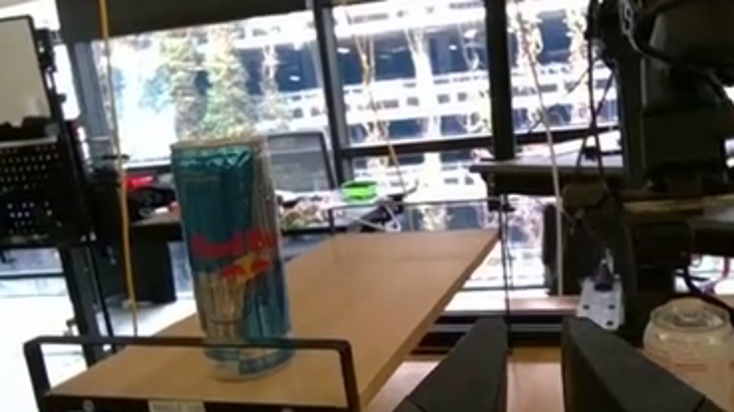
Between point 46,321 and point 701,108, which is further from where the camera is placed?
point 46,321

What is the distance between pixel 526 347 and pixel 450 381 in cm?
67.3

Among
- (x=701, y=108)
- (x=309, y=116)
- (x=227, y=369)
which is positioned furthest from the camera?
(x=309, y=116)

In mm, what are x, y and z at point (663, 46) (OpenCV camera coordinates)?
(208, -112, 429)

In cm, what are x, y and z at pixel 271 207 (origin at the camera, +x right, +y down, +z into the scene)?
(-5.3, 0.2, 38.3)

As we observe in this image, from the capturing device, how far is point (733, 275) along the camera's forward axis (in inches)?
34.20

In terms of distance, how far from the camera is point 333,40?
3.430 meters

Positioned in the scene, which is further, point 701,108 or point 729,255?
point 729,255

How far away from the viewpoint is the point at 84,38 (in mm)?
3765

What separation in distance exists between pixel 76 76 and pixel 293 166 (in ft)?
4.267

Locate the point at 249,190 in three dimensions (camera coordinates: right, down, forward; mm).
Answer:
(-62, -8, 365)

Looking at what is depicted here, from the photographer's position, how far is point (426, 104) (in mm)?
3358

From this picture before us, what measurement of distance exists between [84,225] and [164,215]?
26.8 centimetres

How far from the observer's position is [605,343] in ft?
0.289

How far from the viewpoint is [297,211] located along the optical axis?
2.503 m

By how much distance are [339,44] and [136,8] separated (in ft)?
3.672

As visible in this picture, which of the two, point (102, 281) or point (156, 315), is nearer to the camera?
point (102, 281)

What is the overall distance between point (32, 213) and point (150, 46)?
1436 millimetres

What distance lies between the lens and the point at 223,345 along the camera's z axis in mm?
364

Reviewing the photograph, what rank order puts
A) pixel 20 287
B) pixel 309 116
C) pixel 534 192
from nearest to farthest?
pixel 534 192 < pixel 309 116 < pixel 20 287

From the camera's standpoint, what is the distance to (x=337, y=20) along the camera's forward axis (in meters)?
3.409

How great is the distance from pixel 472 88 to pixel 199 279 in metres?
3.036

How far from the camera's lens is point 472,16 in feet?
10.543
